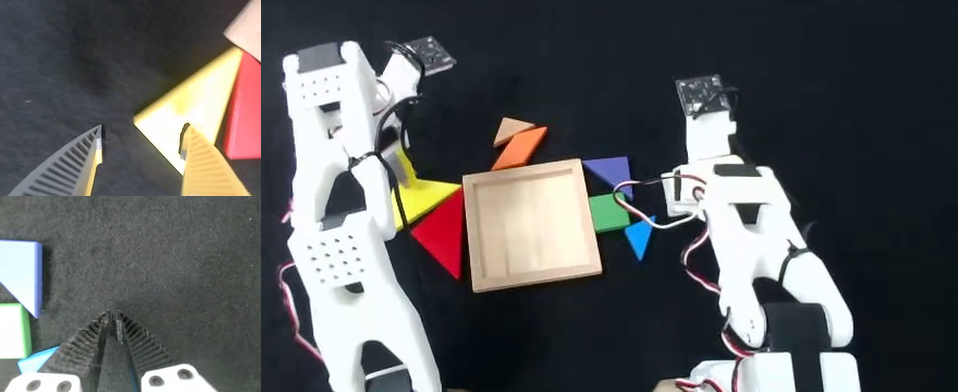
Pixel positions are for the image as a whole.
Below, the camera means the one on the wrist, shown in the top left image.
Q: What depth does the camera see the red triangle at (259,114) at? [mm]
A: 141
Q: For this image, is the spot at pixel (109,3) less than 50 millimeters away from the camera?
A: Nope
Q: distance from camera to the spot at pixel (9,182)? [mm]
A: 163
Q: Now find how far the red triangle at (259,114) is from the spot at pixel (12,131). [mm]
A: 149
